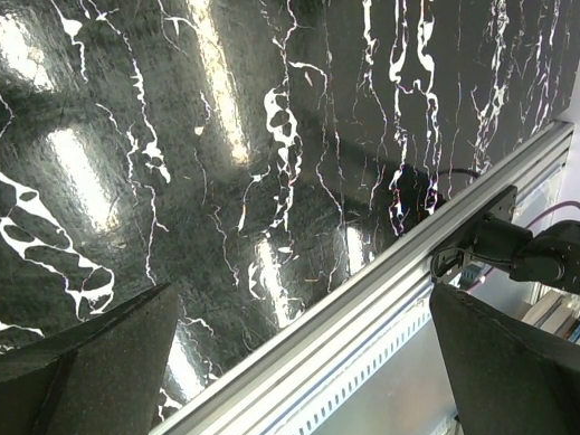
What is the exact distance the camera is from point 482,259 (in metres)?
0.560

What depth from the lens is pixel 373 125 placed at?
1.222 feet

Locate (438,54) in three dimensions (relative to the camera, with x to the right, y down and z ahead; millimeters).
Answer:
(137, -150, 400)

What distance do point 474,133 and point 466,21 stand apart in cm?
13.1

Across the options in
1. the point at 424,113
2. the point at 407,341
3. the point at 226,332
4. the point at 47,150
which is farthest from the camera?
the point at 407,341

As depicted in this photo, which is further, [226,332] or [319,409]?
[319,409]

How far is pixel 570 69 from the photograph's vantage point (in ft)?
2.047

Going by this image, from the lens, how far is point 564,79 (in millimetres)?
624

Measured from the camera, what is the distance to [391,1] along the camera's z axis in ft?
1.105

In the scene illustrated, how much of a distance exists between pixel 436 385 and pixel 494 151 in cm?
39.3

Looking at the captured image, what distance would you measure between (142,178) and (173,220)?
3.5 cm

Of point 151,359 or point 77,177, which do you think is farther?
point 77,177

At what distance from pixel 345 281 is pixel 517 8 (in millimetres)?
350

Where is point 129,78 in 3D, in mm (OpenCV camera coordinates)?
(-83, -71, 232)

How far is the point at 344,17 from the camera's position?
1.024ft

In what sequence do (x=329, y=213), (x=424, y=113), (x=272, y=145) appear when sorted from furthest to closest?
1. (x=424, y=113)
2. (x=329, y=213)
3. (x=272, y=145)

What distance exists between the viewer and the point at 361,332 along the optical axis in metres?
0.476

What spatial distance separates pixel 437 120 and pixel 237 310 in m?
0.271

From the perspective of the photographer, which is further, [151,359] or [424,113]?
[424,113]

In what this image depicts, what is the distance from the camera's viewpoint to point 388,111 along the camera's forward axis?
0.379 meters

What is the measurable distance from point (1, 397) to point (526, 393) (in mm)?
92

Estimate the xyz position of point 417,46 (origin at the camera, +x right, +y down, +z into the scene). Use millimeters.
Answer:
(110, -147, 375)

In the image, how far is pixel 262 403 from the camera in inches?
15.74
